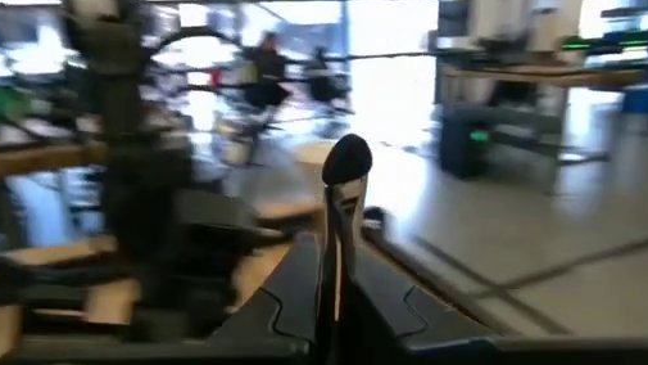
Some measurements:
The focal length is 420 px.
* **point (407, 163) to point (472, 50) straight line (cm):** 115
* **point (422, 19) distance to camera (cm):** 520
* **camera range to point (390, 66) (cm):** 526
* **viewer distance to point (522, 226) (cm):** 268
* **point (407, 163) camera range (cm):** 403
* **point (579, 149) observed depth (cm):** 345
